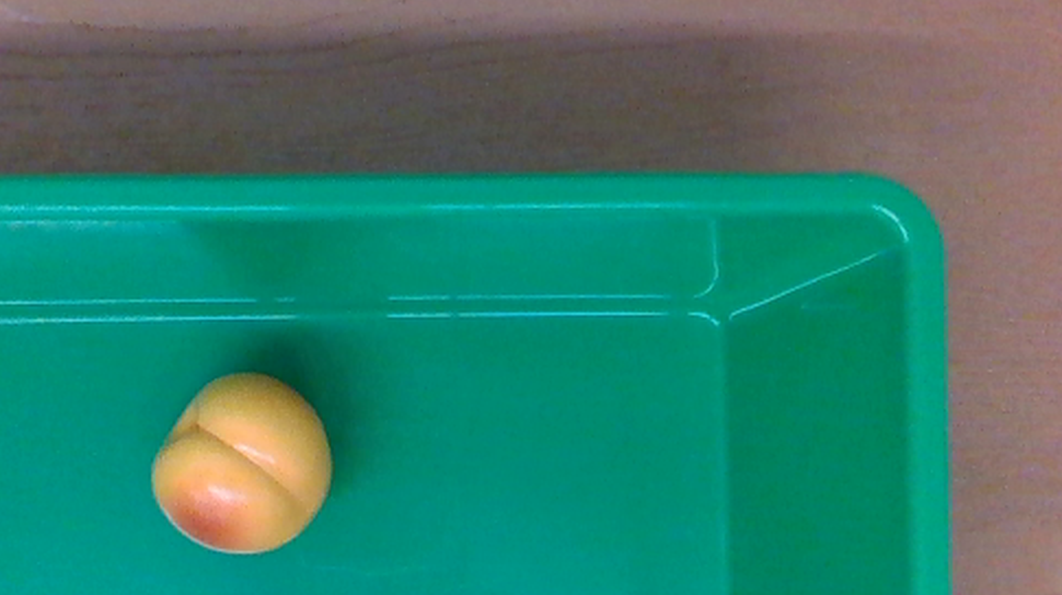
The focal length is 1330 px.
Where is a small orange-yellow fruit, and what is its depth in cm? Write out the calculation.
Location: (244, 467)
Opposite edges: (200, 542), (294, 391)
Apparent size = √((294 - 200)² + (542 - 391)²) = 178 px
Actual size ≈ 6.0 cm
Depth = focal length × actual size / apparent size = 1330 × 6.0 / 178 = 44.8 cm
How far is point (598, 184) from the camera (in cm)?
37.5
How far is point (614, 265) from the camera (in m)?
0.460
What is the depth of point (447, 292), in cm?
49.5
